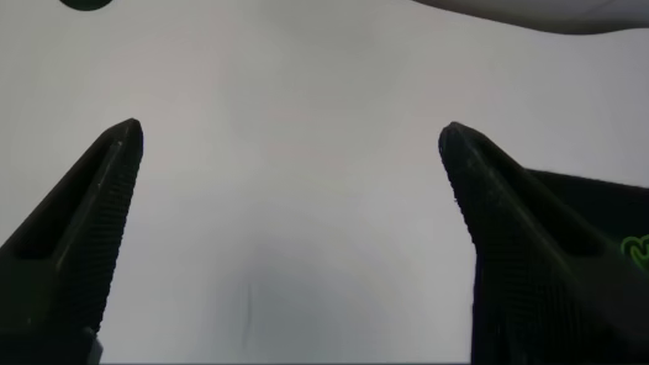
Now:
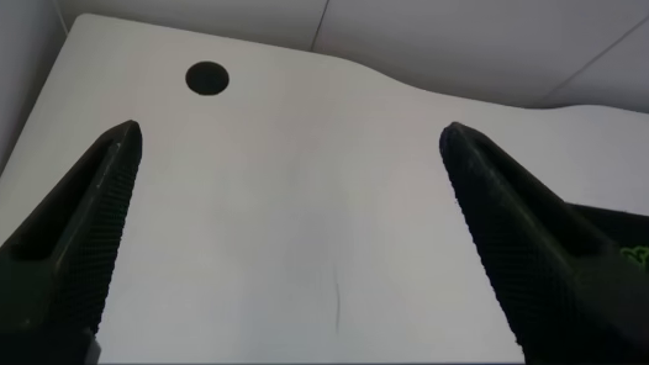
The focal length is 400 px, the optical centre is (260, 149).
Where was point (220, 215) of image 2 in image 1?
hidden
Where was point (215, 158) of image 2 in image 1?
[93, 114]
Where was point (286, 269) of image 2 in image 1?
[184, 273]
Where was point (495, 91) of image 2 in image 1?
[520, 0]
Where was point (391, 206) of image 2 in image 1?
[338, 183]
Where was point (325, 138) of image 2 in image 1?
[257, 81]
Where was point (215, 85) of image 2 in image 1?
out of view
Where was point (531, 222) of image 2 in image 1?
on the gripper
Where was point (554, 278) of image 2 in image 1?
on the gripper
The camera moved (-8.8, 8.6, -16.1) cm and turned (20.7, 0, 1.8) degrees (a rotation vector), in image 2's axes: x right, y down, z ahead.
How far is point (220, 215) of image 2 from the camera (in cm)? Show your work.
Same point in image 1: hidden, so can't triangulate
Estimated depth ≈ 45.9 cm
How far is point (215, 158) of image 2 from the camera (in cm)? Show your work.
Same point in image 1: (93, 114)
Lens distortion: small
Corrected for the turn = (93, 114) rotated by (-20.7, 0, -1.8) degrees = (88, 267)
Disparity in x = 88 − 215 = -127 px
Pixels from centre = 88 − 260 = -172 px
Depth = (focal length × move right − pixels from centre × move ahead) ÷ disparity = (400 × (-8.8) − (-172) × (-16.1)) ÷ (-127) = (-3520 − 2769.2) ÷ (-127) = -6289.2 ÷ (-127) = 49.5 cm
